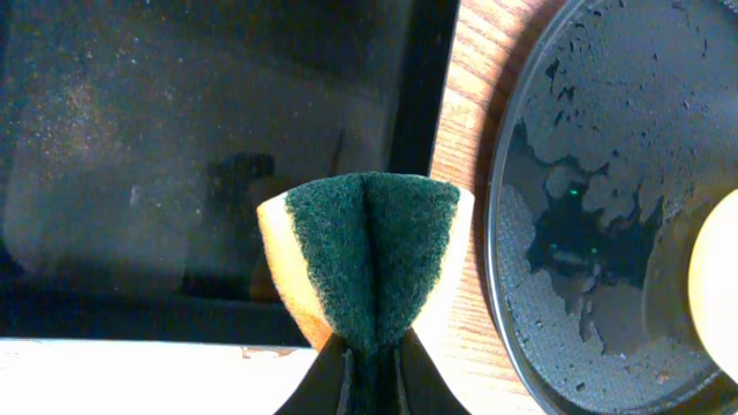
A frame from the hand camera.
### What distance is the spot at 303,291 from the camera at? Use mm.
85 mm

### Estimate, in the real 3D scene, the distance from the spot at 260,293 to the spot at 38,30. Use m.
0.145 m

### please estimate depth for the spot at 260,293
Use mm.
188 mm

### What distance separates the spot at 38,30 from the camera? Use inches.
6.0 in

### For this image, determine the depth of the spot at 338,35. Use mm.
192 mm

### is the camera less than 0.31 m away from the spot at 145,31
Yep

